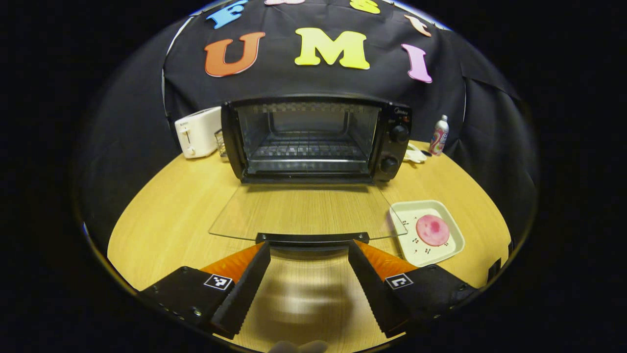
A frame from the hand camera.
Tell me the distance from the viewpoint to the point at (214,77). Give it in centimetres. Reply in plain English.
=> Looking through the camera, the point at (214,77) is about 45.6 cm away.
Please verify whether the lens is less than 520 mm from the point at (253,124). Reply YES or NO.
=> YES
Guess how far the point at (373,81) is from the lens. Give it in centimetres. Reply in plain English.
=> Looking through the camera, the point at (373,81) is about 53.8 cm away.
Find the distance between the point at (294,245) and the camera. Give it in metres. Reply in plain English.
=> The point at (294,245) is at a depth of 0.172 m.
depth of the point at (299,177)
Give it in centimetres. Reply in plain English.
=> Measured from the camera, the point at (299,177) is 29.9 cm away.
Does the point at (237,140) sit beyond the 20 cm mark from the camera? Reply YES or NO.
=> YES
